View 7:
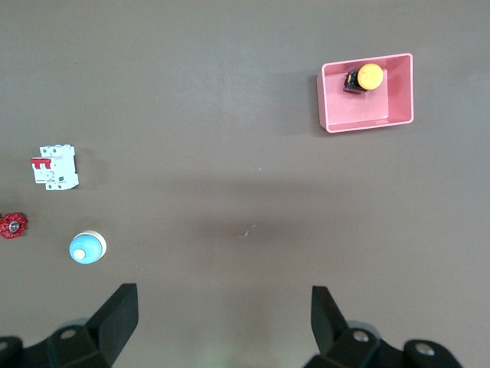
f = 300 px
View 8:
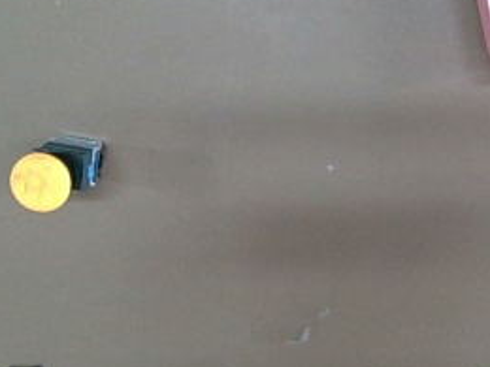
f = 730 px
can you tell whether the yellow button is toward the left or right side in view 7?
right
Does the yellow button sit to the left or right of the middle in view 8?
left
